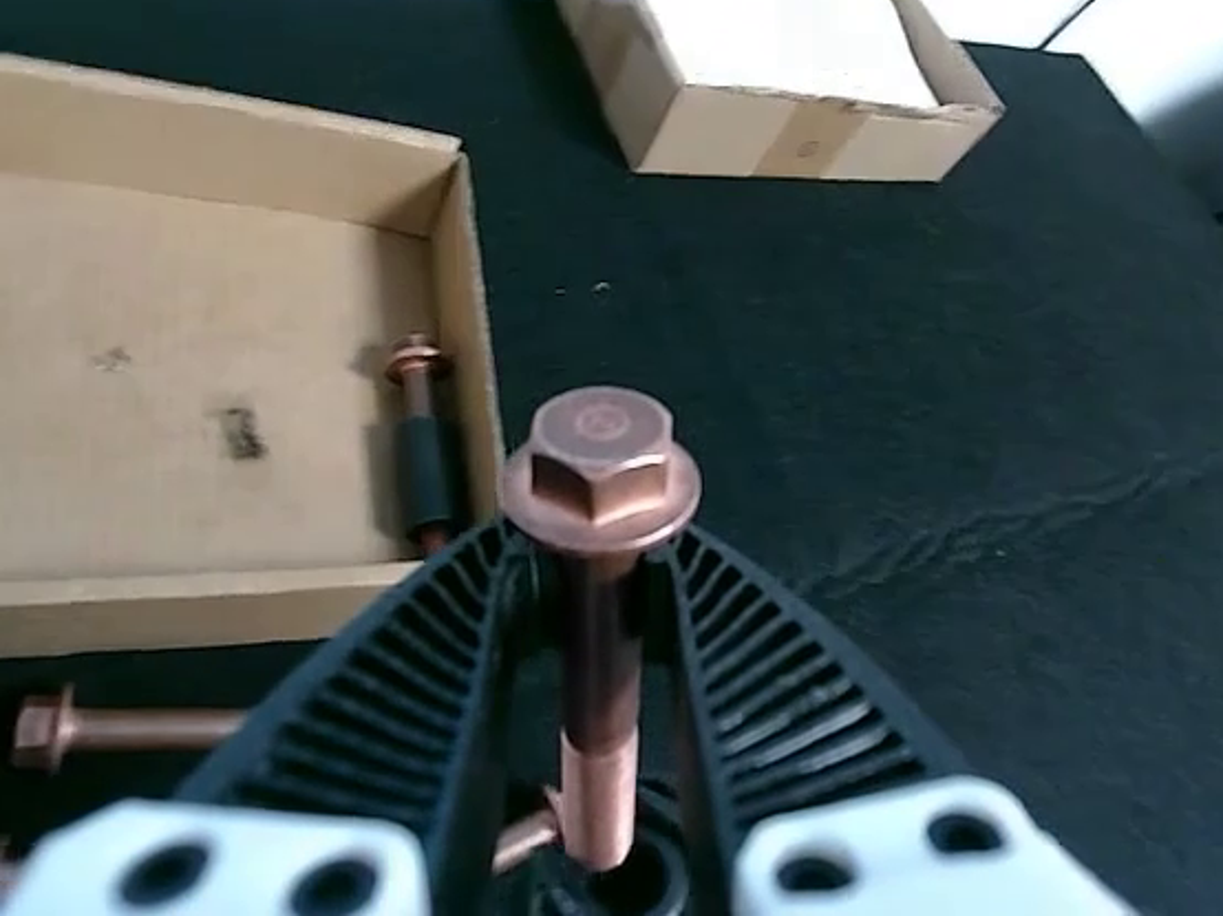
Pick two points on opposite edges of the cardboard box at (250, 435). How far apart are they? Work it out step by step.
Actual span ≈ 14.6 cm
Edge pixels: (250, 100), (250, 641)
Apparent span = 641 - 100 = 541 px
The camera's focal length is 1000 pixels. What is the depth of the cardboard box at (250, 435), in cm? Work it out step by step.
Distance = focal length × actual span / apparent span = 1000 × 14.6 / 541 = 27.0 cm
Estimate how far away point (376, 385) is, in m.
0.29
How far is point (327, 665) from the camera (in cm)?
9.2
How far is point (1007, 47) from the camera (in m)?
0.63
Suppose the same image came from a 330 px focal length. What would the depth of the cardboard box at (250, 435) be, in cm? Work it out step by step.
Distance = focal length × actual span / apparent span = 330 × 14.6 / 541 = 8.9 cm
